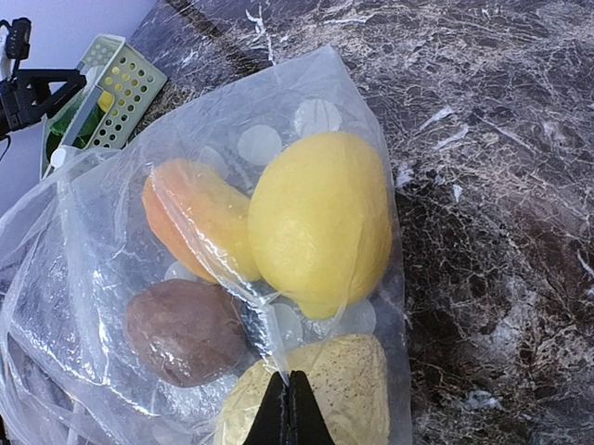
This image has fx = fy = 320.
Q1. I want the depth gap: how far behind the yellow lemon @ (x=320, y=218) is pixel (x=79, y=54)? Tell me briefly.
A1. About 45 centimeters.

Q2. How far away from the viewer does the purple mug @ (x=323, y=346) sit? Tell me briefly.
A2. I can't tell, because I don't see any purple mug.

